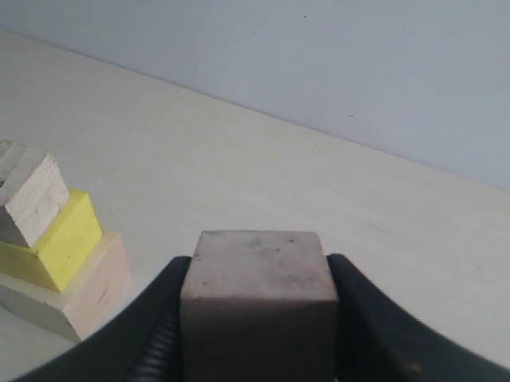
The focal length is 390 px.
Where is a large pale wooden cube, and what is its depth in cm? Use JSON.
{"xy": [259, 300], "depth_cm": 8.7}
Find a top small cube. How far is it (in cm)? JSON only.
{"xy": [34, 192], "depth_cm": 26.2}
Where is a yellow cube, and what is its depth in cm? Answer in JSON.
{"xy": [49, 264], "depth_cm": 29.0}
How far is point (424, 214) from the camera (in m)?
0.511
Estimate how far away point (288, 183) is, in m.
0.527
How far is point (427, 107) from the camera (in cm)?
50.8
